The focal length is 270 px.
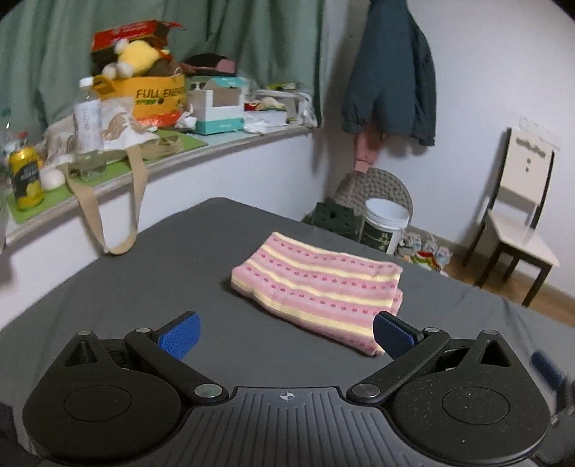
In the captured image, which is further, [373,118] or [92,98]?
[373,118]

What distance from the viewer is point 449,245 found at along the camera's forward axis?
148.4 cm

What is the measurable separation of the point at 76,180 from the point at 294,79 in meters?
0.973

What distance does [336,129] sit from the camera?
1414 mm

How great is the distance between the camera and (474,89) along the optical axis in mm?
998

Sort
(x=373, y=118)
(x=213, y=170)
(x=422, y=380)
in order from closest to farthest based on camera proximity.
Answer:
(x=422, y=380) → (x=213, y=170) → (x=373, y=118)

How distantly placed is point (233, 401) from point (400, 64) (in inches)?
50.91

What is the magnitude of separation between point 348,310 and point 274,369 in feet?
0.447

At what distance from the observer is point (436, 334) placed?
89mm

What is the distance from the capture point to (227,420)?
5.1 centimetres

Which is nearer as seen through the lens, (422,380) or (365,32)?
(422,380)

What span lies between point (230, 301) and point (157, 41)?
0.938 m

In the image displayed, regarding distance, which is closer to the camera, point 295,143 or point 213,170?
point 213,170

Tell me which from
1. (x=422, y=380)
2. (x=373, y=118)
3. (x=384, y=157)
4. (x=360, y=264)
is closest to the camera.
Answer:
(x=422, y=380)

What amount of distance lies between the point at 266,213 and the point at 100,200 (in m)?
0.394

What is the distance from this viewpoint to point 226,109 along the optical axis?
0.761 m

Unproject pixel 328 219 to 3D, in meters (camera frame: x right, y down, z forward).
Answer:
(0.186, -0.142, 1.224)

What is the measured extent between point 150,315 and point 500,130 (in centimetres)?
171.8

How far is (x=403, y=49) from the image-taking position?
2.849 ft

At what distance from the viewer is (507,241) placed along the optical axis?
0.879m

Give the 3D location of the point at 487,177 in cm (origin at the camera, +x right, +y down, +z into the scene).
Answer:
(114.6, -41.8, 119.6)

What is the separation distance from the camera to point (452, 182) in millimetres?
1327

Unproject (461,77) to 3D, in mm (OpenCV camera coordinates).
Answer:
(939, -935, 1003)
